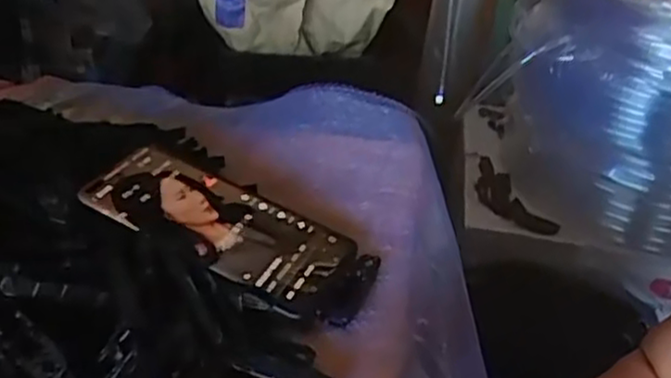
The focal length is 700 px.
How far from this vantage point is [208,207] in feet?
1.433

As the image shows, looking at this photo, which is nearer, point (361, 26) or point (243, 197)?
point (243, 197)

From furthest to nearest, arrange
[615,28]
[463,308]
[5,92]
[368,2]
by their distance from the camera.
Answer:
[368,2] > [615,28] > [5,92] > [463,308]

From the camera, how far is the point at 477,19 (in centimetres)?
116.5

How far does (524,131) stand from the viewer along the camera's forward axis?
3.001ft

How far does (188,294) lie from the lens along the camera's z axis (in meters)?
0.361

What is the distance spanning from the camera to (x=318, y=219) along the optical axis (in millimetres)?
457

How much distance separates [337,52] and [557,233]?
0.609 meters

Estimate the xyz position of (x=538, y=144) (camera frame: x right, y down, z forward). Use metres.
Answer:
(0.257, -0.056, 0.893)

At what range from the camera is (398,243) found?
0.458 m

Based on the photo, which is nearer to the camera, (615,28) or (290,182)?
(290,182)

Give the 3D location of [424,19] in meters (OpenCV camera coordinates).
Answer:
(0.306, -0.584, 2.428)

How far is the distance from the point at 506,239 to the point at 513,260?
48mm

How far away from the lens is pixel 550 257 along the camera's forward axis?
821 mm

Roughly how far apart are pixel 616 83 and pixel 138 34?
88.6 cm

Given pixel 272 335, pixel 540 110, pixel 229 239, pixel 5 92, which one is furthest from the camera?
pixel 540 110

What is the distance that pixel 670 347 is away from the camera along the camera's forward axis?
0.338 metres

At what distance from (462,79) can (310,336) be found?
90.7 centimetres

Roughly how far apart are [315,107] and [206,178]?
16.8 centimetres

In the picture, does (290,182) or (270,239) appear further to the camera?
(290,182)

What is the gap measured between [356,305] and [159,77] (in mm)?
1142

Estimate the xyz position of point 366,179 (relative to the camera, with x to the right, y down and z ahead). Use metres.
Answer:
(0.023, -0.007, 0.524)

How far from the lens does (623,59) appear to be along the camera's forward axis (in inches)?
31.09
